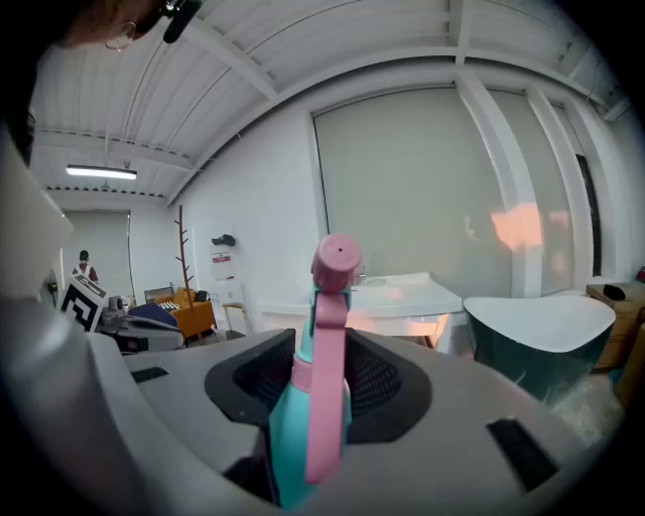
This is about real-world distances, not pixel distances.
| the spot at pixel 369,122 distance from the spot at pixel 412,176 | 0.70 m |
| the spot at pixel 294,155 to the spot at pixel 412,176 depth separation | 0.24 m |
| depth to the spot at pixel 369,122 | 1.13 m |
| depth of the spot at pixel 407,166 | 1.04 m |
